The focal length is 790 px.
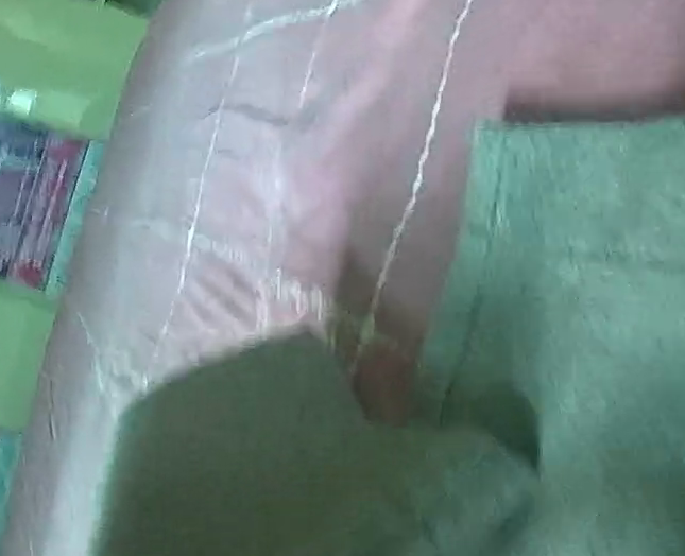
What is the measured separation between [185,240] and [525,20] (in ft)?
1.193

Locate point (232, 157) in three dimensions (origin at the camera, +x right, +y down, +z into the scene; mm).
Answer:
(-65, -75, 484)

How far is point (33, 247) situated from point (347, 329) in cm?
185.3

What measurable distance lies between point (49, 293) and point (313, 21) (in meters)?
1.731

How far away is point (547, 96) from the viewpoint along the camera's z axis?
20.4 centimetres

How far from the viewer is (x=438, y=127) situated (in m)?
0.255

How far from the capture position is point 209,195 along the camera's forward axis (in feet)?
1.673

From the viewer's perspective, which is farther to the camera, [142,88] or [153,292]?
[142,88]

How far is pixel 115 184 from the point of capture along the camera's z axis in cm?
101.9

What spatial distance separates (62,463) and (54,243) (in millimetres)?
1264

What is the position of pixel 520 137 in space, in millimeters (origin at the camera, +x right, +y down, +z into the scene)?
(47, -39, 208)

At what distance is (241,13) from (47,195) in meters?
1.528

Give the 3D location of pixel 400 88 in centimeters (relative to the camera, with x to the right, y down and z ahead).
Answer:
(2.3, -7.1, 29.1)

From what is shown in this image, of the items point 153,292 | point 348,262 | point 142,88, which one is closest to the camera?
point 348,262

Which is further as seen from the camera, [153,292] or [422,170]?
[153,292]

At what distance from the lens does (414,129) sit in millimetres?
270

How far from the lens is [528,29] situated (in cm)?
22.0

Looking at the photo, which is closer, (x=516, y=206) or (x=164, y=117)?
(x=516, y=206)

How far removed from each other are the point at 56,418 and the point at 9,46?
131.4cm

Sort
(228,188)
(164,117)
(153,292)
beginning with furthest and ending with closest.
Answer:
(164,117) → (153,292) → (228,188)

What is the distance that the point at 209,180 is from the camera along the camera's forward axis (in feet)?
1.709

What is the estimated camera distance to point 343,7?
1.231ft

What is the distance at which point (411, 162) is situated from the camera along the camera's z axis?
10.44 inches
